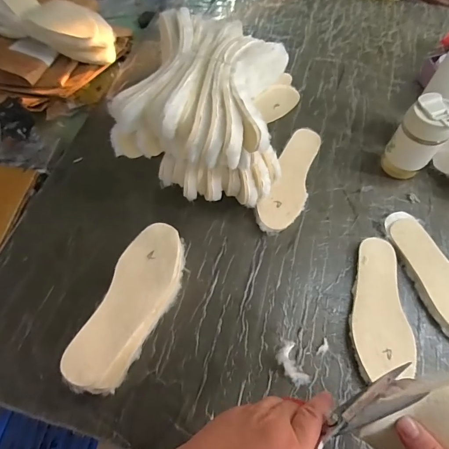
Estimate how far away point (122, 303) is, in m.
0.472
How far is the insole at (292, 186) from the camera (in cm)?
66.7
